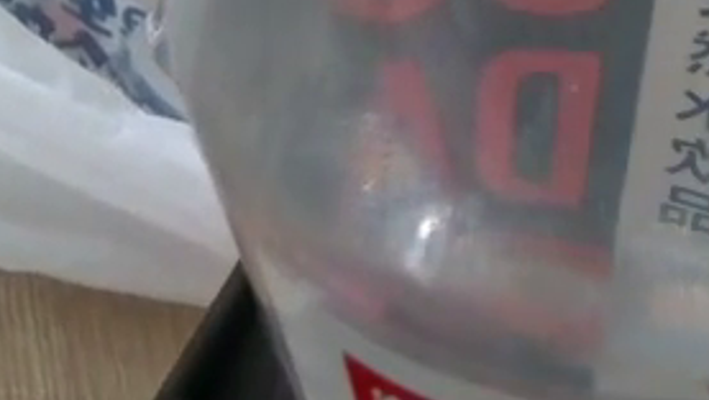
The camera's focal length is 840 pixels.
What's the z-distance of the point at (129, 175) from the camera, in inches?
7.6
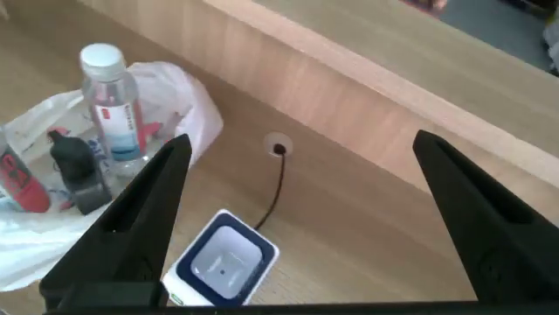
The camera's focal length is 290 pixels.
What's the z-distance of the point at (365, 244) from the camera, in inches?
17.9
